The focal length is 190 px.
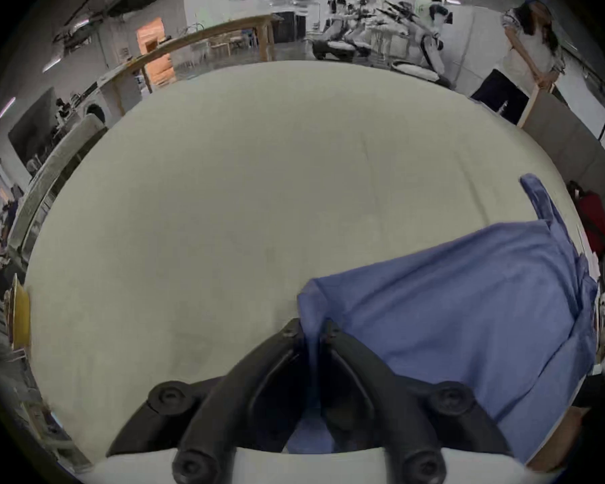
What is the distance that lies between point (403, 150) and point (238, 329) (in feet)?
0.868

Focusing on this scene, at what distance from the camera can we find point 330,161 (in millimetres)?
194

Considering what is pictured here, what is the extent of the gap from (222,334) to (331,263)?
0.094 m

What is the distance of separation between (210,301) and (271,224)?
0.254 feet

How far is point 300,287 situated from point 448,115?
504mm

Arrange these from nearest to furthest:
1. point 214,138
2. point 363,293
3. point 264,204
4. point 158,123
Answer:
point 363,293
point 264,204
point 214,138
point 158,123

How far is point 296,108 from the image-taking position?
26.9 centimetres

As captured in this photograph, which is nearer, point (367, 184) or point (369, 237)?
point (369, 237)

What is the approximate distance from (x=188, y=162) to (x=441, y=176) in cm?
32.4

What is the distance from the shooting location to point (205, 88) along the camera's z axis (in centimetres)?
41.1

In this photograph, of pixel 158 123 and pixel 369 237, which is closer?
pixel 369 237

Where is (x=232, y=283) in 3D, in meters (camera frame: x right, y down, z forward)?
(-0.052, 0.031, 0.133)

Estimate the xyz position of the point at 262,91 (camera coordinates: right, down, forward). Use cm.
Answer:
(-9.3, -33.6, 33.4)

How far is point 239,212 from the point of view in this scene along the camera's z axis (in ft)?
0.539

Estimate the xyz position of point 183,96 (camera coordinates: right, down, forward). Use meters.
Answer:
(-0.382, -0.456, 0.410)

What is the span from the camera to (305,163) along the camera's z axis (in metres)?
0.193

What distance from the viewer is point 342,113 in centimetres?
25.8

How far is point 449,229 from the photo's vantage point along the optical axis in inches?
5.76

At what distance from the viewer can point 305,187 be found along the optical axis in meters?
0.175

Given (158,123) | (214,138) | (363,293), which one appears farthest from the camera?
(158,123)

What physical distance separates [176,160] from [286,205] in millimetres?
191

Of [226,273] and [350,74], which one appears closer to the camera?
[226,273]

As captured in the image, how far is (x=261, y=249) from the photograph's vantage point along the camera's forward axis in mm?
146
